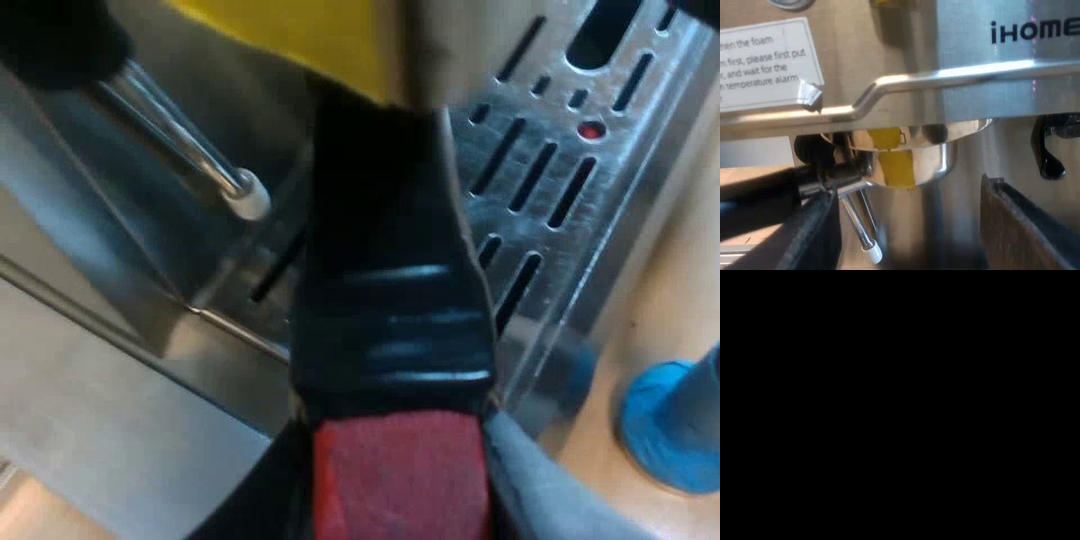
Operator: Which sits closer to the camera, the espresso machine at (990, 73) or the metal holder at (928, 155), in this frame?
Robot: the espresso machine
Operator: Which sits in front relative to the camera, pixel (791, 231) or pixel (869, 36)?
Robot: pixel (791, 231)
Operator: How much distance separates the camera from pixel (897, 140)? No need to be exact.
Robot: 14cm
